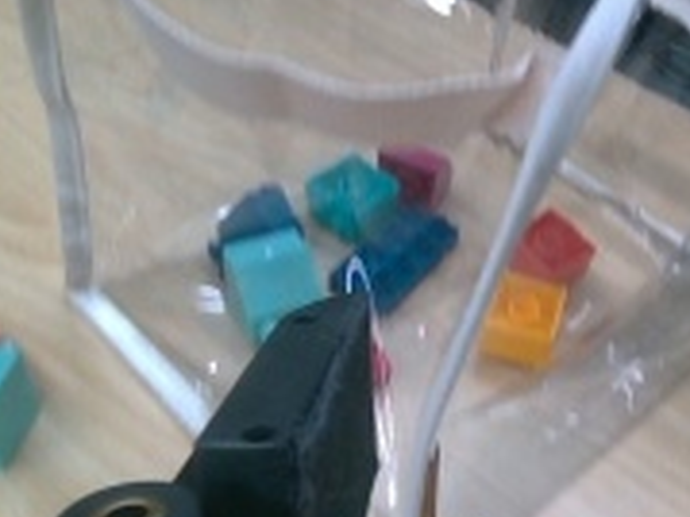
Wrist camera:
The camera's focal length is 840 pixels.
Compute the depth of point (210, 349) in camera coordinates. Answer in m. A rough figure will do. Maybe 0.35 metres.
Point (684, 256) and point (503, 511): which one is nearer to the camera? Point (503, 511), I think.
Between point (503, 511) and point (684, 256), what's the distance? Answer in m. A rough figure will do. Just about 0.17 metres.
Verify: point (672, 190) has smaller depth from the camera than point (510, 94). no
